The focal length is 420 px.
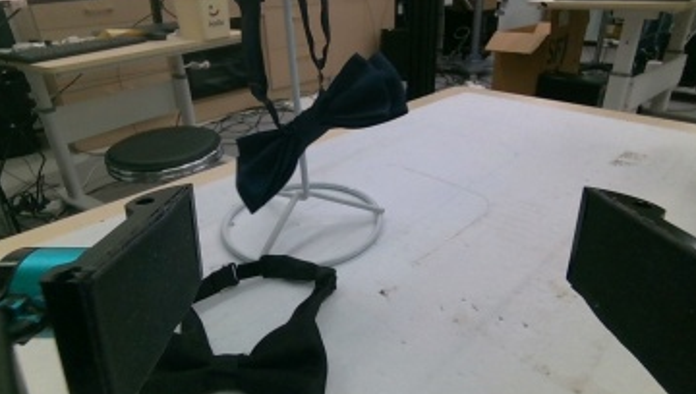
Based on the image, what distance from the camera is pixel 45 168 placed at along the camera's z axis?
1.874 metres

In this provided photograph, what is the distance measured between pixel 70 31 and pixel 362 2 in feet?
6.590

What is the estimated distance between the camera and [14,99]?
2089 mm

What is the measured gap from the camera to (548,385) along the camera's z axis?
8.59 inches

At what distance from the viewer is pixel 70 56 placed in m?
1.235

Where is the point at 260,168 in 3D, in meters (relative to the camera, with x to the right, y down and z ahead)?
(-0.053, -0.017, 0.251)

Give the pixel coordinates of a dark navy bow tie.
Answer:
(319, 126)

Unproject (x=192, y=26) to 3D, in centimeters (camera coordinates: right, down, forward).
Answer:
(-55.7, -61.3, 147.1)

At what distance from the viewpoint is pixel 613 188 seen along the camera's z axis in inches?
15.84

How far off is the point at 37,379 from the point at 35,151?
2.564m

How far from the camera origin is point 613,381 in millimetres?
219

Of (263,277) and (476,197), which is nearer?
(263,277)

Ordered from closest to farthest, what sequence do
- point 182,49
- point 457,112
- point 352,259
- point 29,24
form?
point 352,259
point 457,112
point 182,49
point 29,24

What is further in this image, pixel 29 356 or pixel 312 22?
pixel 312 22

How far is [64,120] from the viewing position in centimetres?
155.6

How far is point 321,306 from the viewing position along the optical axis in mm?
274

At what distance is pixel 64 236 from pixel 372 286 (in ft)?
0.876

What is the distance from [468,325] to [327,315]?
0.086 metres
